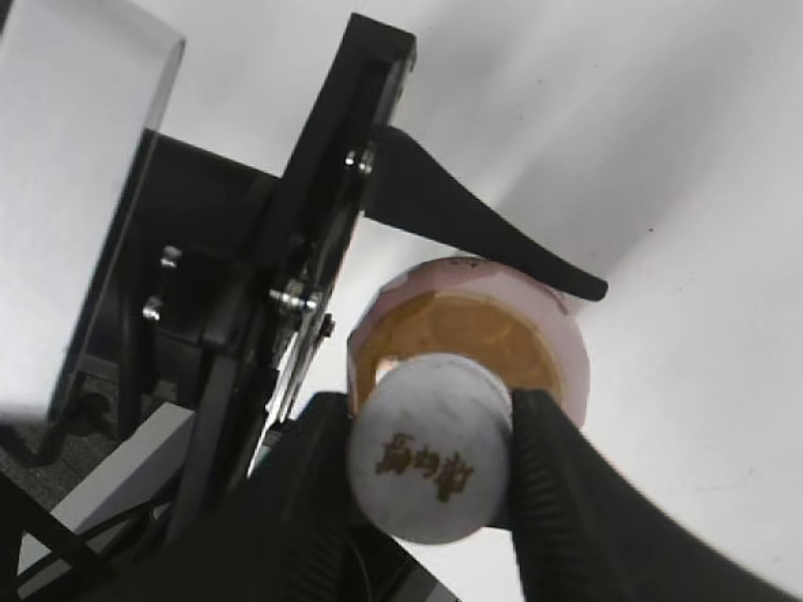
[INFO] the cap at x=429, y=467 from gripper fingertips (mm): 12
